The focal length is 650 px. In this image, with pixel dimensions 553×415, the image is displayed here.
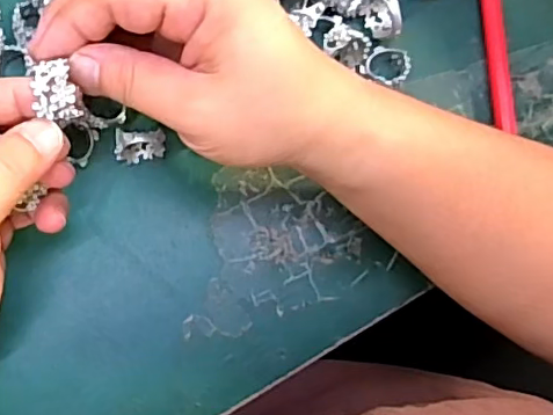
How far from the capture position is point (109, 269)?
0.974 feet

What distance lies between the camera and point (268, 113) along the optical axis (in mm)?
230

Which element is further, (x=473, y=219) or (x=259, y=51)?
(x=473, y=219)

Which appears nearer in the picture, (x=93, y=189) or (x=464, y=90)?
(x=93, y=189)

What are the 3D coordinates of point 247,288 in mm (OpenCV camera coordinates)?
(-15, 38, 309)

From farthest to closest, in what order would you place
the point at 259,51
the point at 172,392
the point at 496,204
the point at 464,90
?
the point at 464,90 > the point at 172,392 > the point at 496,204 > the point at 259,51

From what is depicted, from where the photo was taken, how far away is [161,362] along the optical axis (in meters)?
0.30

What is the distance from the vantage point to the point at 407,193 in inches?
10.28

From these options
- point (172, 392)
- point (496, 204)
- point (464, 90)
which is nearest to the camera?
point (496, 204)

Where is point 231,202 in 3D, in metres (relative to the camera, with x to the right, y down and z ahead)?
(-0.023, -0.003, 0.314)

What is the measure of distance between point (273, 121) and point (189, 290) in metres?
0.11

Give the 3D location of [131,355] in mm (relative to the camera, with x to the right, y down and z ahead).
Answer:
(-68, 69, 294)

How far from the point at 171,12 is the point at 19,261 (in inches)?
5.56

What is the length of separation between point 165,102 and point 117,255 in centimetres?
9.8

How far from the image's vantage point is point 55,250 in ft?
0.96

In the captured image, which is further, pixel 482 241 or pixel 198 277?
pixel 198 277

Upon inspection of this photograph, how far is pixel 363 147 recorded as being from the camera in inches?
9.79

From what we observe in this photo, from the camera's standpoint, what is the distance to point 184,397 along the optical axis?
296 millimetres

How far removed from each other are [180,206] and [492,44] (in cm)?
17.8

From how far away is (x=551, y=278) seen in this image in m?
0.28

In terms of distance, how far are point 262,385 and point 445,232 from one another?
107mm

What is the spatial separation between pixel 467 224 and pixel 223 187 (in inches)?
4.36

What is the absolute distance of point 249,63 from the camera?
0.22m
